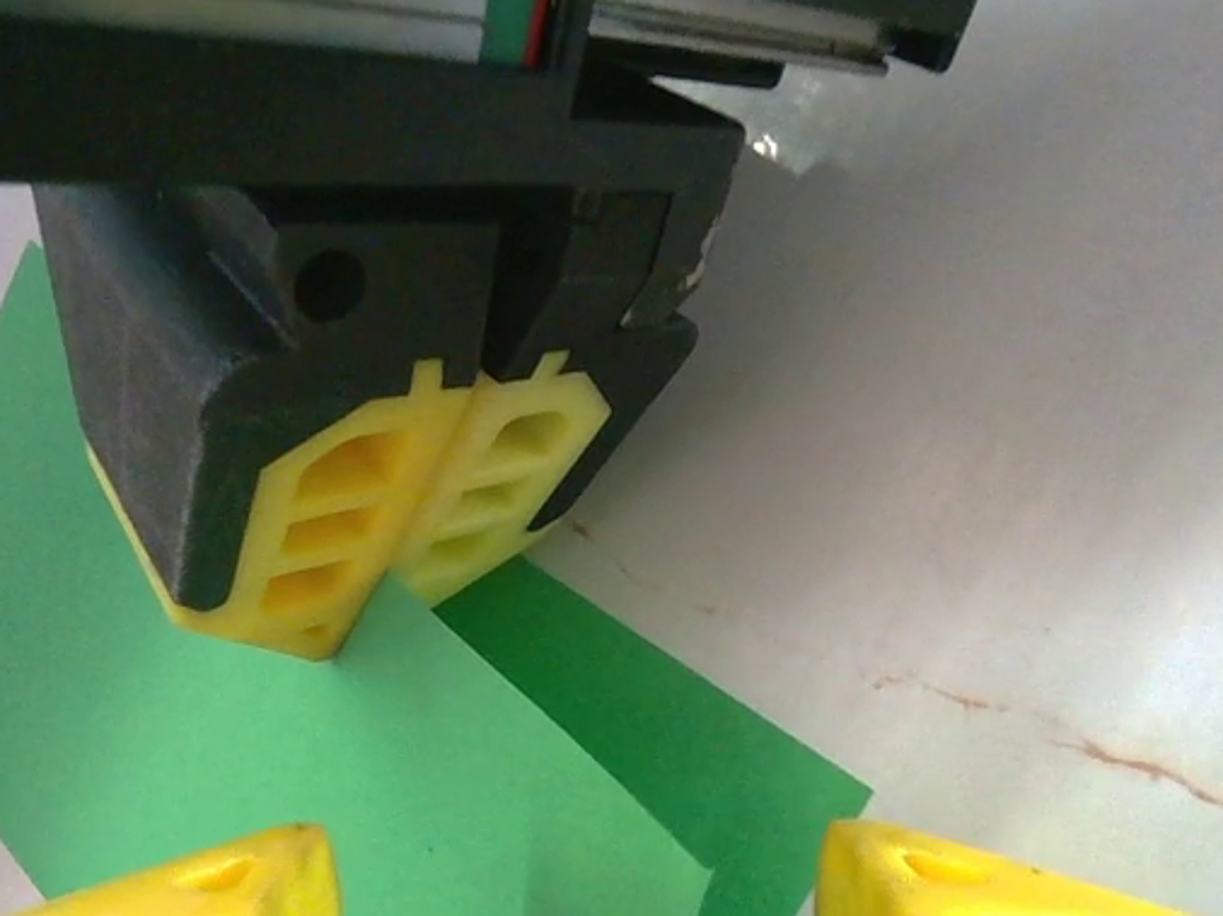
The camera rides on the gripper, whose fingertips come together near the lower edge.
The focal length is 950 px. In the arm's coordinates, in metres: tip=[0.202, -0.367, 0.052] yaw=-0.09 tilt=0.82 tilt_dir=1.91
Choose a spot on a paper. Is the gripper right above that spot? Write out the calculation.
Paper: pixel (738, 791)
Where the gripper would land: (688, 850)
Offset right in the image ≈ 0.007 m
Offset up in the image ≈ 0.008 m
Image right, in the arm's axes = (cos(yaw), sin(yaw)) = (cos(-0.09), sin(-0.09)) = (0.996, -0.090)
Image up, in the arm's axes = (-sin(yaw), cos(yaw)) = (0.090, 0.996)
Move = offset right · image right + offset up · image up = 0.007 · (0.996, -0.090) + 0.008 · (0.090, 0.996) = (0.008, 0.007) m
Goal = tip + move = (0.202, -0.367) + (0.008, 0.007) = (0.210, -0.360) m
Distance to move = √(0.008² + 0.007²) = 0.011 m
Lined up (within 0.02 m)? 0.011 < 0.02, so yes
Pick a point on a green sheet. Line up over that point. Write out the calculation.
Green sheet: pixel (523, 888)
Where the gripper would land: (688, 850)
Offset right in the image ≈ -0.016 m
Offset up in the image ≈ -0.003 m
Image right, in the arm's axes = (cos(yaw), sin(yaw)) = (cos(-0.09), sin(-0.09)) = (0.996, -0.090)
Image up, in the arm's axes = (-sin(yaw), cos(yaw)) = (0.090, 0.996)
Move = offset right · image right + offset up · image up = -0.016 · (0.996, -0.090) + (-0.003) · (0.090, 0.996) = (-0.016, -0.002) m
Goal = tip + move = (0.202, -0.367) + (-0.016, -0.002) = (0.186, -0.369) m
Distance to move = √((-0.016)² + (-0.002)²) = 0.016 m
Lined up before the move (within 0.02 m)? 0.016 < 0.02, so yes
